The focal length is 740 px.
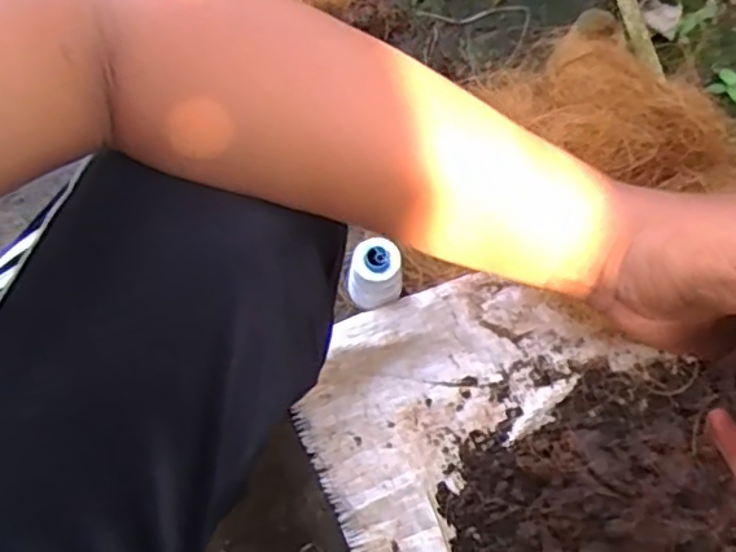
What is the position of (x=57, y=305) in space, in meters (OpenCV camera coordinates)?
(-0.159, 0.015, 0.377)

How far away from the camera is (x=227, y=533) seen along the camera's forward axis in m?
0.75

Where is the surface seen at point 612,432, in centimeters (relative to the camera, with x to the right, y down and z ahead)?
(25.7, 16.4, 77.0)

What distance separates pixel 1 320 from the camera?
0.38m

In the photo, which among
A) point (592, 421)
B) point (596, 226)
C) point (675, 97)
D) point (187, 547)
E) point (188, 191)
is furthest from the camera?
point (592, 421)

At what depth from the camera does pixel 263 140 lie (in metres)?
0.30

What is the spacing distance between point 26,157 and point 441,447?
565mm

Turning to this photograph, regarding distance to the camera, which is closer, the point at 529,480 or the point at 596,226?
the point at 596,226

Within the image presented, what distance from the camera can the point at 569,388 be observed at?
2.595 ft

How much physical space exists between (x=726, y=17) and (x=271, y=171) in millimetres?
806

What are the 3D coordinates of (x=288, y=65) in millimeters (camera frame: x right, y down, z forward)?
(-32, -85, 297)

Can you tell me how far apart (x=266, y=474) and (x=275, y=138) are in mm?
531

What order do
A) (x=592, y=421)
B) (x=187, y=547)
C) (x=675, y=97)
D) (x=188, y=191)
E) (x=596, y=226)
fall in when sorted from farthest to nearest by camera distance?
(x=592, y=421), (x=675, y=97), (x=187, y=547), (x=188, y=191), (x=596, y=226)

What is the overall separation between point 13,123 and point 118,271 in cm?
9.4

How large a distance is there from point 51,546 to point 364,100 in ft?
0.98

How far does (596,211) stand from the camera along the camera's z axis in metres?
0.29

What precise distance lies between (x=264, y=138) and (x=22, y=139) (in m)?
0.10

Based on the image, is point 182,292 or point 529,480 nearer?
point 182,292

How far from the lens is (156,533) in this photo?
414 millimetres

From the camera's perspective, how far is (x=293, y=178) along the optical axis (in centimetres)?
31.7

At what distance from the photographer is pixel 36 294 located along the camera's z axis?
0.38 meters

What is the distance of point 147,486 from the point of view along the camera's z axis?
0.40 metres

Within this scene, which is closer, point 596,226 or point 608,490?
point 596,226
